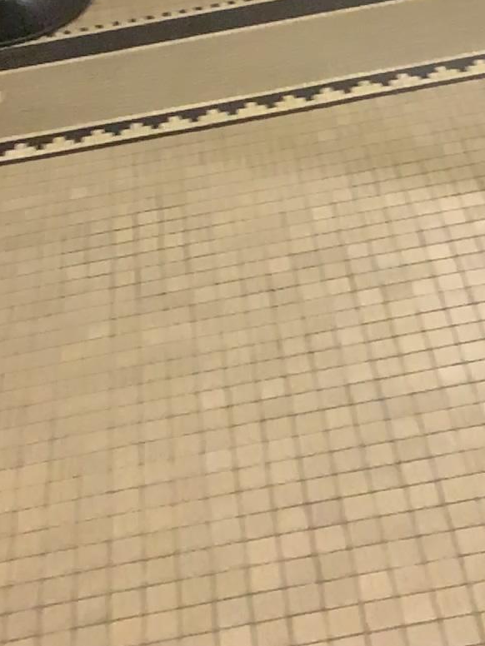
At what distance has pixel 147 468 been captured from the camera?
1.90 meters

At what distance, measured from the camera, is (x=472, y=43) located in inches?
108

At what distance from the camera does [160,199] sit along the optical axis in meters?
2.45

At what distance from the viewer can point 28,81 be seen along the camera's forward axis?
293cm

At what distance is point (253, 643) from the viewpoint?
163 cm

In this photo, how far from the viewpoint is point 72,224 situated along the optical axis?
2.43 metres

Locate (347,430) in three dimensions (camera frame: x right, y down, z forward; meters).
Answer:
(0.15, 0.15, 1.89)

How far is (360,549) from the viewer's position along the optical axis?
67.8 inches

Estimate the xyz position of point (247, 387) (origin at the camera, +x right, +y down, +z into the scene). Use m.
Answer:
(0.01, 0.09, 2.00)

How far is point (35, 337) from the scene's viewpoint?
7.15 feet

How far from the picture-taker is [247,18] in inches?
119
